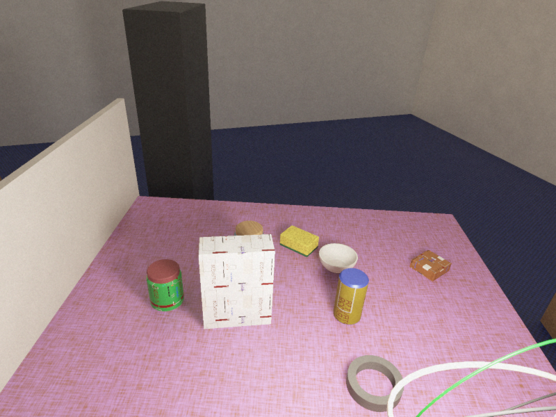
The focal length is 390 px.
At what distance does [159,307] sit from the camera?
90.1 centimetres

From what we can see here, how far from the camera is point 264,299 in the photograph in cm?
85.4

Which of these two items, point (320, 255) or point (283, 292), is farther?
point (320, 255)

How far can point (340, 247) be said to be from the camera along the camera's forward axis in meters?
1.11

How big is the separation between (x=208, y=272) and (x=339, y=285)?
0.29m

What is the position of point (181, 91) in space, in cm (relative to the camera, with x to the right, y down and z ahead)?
(-44.4, -53.6, 178.4)

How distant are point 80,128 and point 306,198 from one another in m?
1.96

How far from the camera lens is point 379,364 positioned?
0.79 m

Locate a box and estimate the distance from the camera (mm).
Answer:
(430, 265), 1066 mm

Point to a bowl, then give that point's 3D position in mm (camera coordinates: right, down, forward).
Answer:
(338, 257), at (171, 139, 1107)

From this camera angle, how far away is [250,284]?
2.708ft

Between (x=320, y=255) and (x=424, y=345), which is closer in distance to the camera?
(x=424, y=345)

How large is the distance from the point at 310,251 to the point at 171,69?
111.9cm

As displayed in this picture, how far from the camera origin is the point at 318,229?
48.75 inches

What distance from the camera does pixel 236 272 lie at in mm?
803

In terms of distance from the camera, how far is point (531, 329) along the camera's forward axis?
1828 mm

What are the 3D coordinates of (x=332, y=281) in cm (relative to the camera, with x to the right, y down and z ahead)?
(14.4, 19.4, 103.1)

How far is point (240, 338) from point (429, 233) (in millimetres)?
722

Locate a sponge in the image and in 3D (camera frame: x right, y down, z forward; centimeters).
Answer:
[299,240], at (6.1, 9.2, 111.5)

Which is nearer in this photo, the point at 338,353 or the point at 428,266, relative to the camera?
the point at 338,353
